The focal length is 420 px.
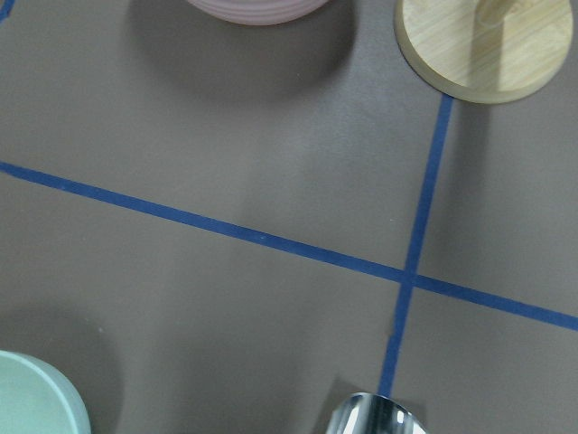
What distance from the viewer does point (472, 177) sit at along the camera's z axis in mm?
336

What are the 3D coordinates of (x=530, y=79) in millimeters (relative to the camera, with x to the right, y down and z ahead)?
(195, -111, 338)

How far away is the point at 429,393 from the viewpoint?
0.308m

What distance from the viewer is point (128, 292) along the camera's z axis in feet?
1.074

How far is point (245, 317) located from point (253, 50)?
0.226 metres

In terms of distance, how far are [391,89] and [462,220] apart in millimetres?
123

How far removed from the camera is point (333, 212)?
1.096 ft

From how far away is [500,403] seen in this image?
305 millimetres

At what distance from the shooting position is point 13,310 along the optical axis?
32.8cm

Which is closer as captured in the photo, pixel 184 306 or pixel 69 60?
pixel 184 306

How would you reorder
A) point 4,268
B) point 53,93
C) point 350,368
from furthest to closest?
1. point 53,93
2. point 4,268
3. point 350,368

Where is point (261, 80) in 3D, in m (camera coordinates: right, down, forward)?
(-0.025, -0.115, 0.357)

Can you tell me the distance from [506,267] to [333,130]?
0.173 meters

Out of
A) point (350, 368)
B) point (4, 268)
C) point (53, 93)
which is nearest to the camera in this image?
point (350, 368)

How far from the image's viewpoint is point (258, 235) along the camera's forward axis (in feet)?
1.091

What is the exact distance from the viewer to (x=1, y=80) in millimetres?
364

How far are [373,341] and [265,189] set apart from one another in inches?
5.69

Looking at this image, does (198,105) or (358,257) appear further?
(198,105)

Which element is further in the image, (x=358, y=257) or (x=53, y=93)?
(x=53, y=93)

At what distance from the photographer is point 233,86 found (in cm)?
35.7

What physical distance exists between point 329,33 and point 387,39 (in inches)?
2.01

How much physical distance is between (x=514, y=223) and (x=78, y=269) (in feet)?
1.139

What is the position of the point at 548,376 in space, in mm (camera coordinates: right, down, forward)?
(191, 119, 308)
